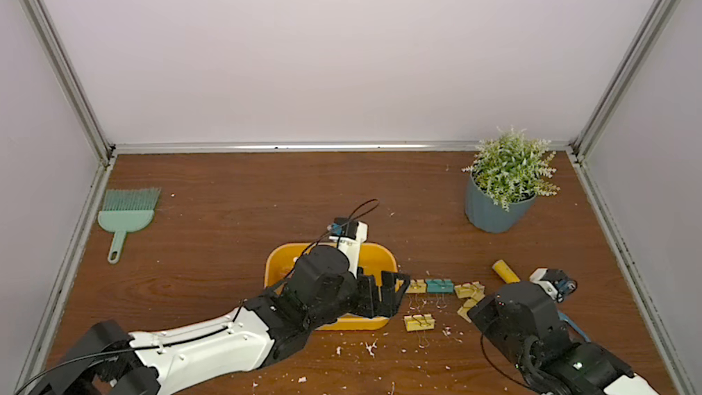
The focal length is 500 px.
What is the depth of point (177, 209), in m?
1.13
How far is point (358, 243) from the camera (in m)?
0.76
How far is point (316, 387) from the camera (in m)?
0.87
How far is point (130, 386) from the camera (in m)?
0.45
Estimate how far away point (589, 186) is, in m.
1.21
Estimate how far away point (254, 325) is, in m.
0.61
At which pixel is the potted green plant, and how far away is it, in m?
(511, 167), 0.961 m
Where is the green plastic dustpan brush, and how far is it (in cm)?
(124, 212), 112.2 cm
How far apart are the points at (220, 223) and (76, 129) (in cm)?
42.1
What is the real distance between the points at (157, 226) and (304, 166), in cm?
36.6
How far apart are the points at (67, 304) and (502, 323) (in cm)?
80.3
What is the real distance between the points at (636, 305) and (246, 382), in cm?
76.0
